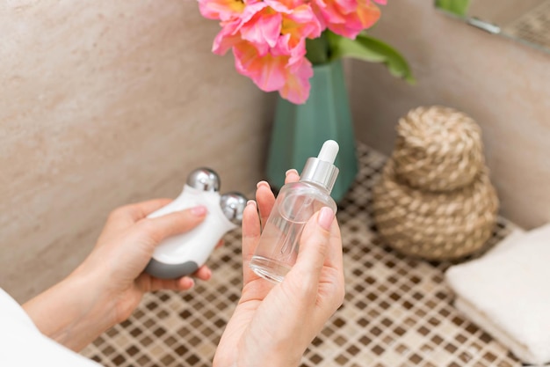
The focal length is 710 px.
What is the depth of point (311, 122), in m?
1.16
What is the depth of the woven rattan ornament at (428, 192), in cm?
112.0
